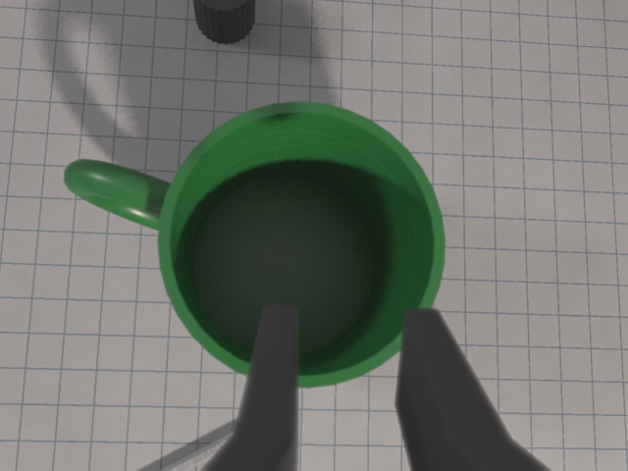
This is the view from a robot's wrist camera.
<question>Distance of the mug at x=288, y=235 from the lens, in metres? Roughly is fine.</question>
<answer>0.22 metres.</answer>
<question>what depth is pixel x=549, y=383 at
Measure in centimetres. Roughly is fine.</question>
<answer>23 centimetres.</answer>
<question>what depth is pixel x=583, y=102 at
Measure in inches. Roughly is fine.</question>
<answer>10 inches.</answer>
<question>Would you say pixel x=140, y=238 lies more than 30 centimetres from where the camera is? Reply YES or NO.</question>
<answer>NO.</answer>
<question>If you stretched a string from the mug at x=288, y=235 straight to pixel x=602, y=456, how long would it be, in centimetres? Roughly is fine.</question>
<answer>15 centimetres.</answer>
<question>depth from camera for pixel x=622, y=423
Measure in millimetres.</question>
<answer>228 millimetres.</answer>
